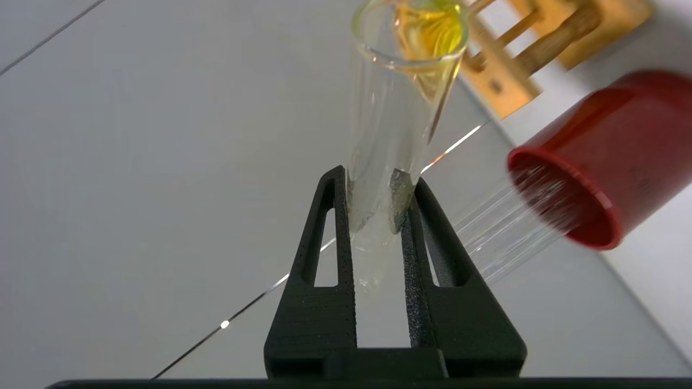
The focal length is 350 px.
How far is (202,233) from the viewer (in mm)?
404

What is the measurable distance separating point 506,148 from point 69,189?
1.690ft

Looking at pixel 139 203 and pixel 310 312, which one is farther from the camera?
pixel 139 203

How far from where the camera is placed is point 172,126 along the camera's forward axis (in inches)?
16.00

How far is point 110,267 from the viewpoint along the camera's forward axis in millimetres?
400

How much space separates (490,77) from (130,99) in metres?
0.395

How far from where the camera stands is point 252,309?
403 millimetres

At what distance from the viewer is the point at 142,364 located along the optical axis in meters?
0.397

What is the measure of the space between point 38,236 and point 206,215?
19.5 cm

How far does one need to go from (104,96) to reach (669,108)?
51.3cm

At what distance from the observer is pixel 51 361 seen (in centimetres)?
39.5

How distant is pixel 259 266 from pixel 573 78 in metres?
0.354

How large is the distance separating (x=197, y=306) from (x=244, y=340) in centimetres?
6.8

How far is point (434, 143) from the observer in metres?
0.411

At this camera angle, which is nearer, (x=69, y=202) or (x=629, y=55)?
(x=629, y=55)

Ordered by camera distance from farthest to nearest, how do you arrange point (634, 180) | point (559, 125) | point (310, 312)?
point (559, 125) > point (634, 180) > point (310, 312)

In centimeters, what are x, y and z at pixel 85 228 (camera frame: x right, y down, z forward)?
(-29.9, 4.3, 40.1)

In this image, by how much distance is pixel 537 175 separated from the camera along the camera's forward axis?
24.9 centimetres

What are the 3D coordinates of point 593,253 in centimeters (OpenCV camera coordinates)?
(29.8, 7.3, 41.0)

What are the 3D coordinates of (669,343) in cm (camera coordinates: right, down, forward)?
(38.3, 17.8, 40.7)

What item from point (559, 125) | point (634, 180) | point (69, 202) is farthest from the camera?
point (69, 202)

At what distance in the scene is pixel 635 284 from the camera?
15.43 inches

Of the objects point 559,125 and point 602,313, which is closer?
point 559,125
